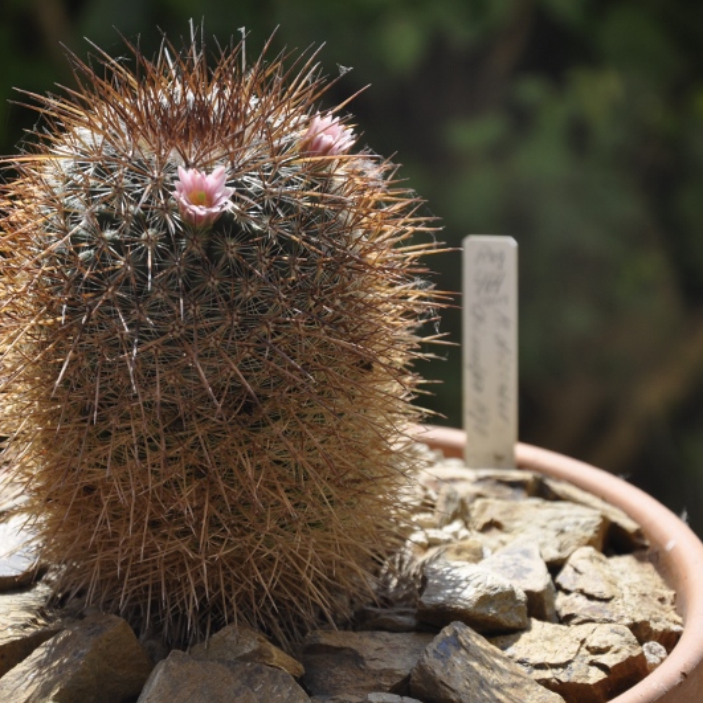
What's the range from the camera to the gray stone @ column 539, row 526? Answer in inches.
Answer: 14.7 in.
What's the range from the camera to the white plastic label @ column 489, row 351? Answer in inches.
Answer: 15.6 in.
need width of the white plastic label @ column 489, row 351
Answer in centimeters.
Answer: 1.2 cm.
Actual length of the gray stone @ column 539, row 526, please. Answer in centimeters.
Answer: 3.0 cm.
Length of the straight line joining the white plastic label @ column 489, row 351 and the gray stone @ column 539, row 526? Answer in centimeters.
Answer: 4.5 cm.
